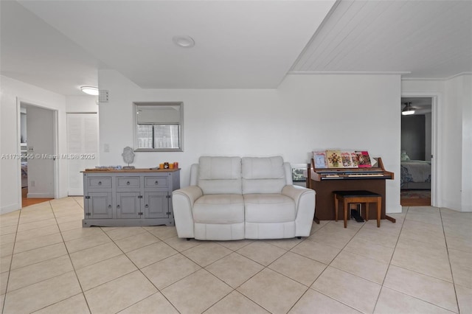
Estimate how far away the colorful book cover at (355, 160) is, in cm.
294.5
